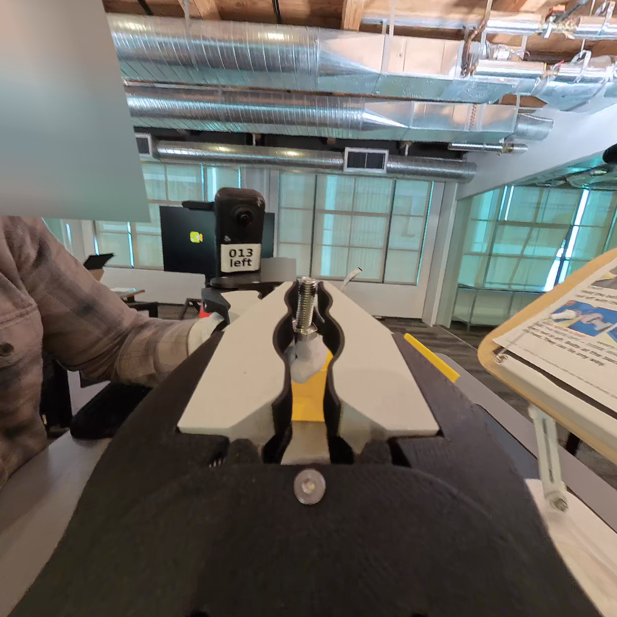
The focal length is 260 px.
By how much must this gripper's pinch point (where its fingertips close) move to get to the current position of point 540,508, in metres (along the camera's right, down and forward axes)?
(0.270, 0.247, 0.148)

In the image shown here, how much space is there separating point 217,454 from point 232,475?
1.0 centimetres

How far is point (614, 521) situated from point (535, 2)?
122.01 inches

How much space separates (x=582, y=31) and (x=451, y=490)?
3371 mm

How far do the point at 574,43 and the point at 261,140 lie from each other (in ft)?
12.54

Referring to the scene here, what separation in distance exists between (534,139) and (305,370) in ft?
14.36

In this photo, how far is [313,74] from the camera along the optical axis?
2.21m

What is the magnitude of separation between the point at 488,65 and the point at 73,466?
3.15 meters

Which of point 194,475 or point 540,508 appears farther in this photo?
point 540,508

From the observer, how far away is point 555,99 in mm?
2320

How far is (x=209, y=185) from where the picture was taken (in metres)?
4.86

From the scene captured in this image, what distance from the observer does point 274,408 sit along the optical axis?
0.07 meters

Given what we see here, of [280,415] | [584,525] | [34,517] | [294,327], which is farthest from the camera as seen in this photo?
[584,525]

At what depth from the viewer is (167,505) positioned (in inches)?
1.84

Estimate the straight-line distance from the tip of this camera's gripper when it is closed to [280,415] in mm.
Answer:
93

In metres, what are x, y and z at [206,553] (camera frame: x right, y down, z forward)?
(-0.016, 0.039, 0.041)

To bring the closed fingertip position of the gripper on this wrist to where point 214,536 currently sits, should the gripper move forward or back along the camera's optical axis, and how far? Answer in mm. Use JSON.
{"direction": "back", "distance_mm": 109}

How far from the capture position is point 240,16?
7.927 feet

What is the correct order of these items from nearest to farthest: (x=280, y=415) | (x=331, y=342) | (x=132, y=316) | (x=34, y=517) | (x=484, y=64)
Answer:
1. (x=280, y=415)
2. (x=331, y=342)
3. (x=34, y=517)
4. (x=132, y=316)
5. (x=484, y=64)

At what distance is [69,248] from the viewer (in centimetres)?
478.8

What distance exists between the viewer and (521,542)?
1.81 inches

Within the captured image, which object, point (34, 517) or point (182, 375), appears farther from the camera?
point (34, 517)

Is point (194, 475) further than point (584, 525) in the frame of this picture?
No

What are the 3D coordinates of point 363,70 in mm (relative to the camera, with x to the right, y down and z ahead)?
(452, -1961, 2136)

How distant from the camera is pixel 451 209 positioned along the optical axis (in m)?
4.70

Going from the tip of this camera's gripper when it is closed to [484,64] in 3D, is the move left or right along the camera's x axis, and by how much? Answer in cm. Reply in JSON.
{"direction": "right", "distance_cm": 135.7}

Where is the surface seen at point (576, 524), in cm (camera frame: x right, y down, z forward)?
(29.2, 23.6, 28.3)
